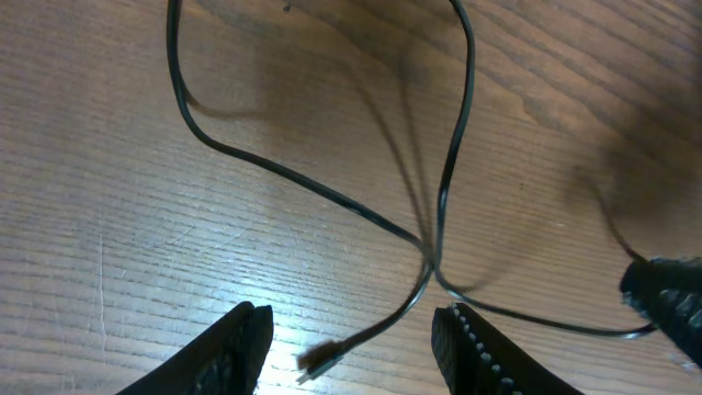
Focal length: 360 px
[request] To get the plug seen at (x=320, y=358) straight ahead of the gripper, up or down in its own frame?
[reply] Down
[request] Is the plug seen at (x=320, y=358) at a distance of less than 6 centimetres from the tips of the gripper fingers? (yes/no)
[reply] No
